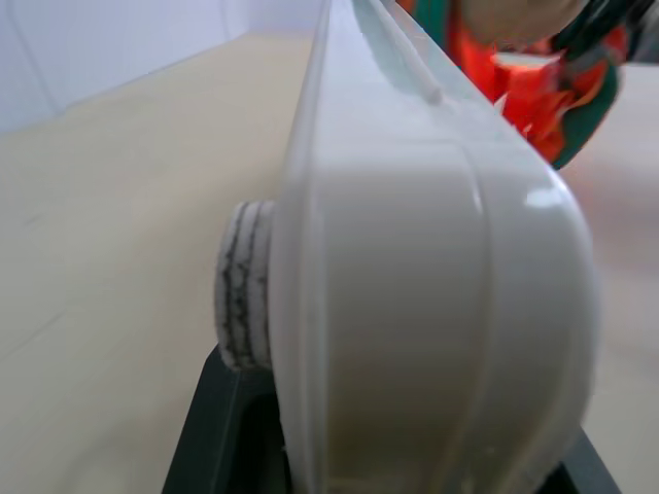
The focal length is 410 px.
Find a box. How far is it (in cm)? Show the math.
Location: (432, 267)
Edges: (270, 247), (591, 247)
Size in pixels = 591 - 270 = 321 px
Physical size ≈ 4.7 cm
Depth = focal length · physical size / size in pixels = 410 · 4.7 / 321 = 6.0 cm
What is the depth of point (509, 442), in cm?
6.3
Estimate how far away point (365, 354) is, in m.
0.059
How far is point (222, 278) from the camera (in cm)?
6.2
